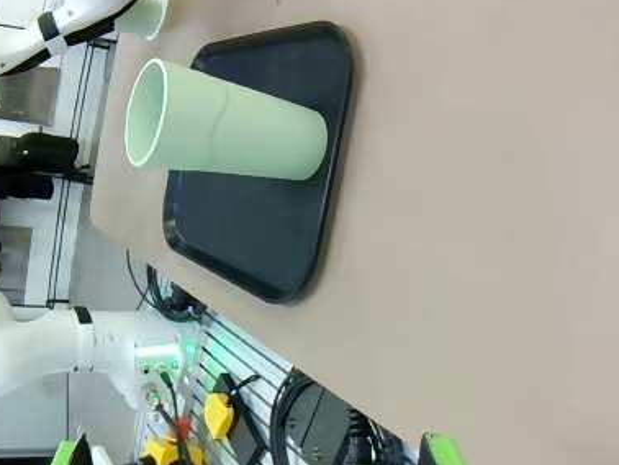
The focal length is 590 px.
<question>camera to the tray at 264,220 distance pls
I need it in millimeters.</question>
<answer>593 mm</answer>
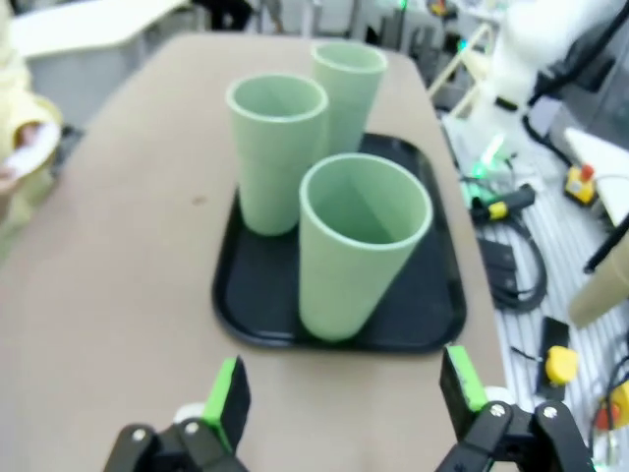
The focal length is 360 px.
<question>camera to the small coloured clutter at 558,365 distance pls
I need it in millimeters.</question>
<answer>446 mm</answer>
